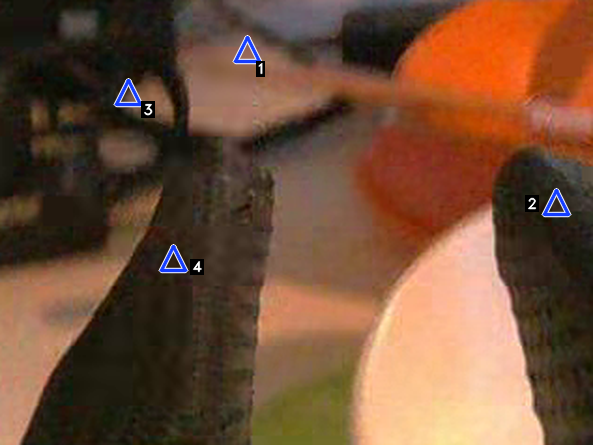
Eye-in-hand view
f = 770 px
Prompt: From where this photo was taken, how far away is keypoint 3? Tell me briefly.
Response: Roughly 0.483 m.

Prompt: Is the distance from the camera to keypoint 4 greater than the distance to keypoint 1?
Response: No

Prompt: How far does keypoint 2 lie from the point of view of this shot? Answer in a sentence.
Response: It's 0.083 m away.

